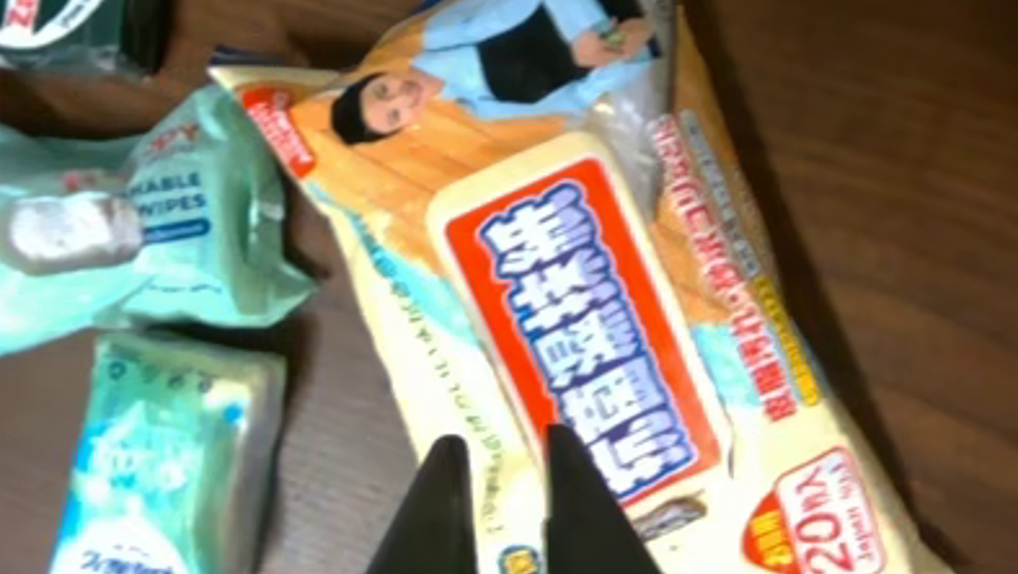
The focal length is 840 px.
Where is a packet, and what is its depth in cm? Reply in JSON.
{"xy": [510, 161], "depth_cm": 20.5}
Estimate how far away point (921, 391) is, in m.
0.240
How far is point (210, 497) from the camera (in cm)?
22.6
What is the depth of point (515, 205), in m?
0.205
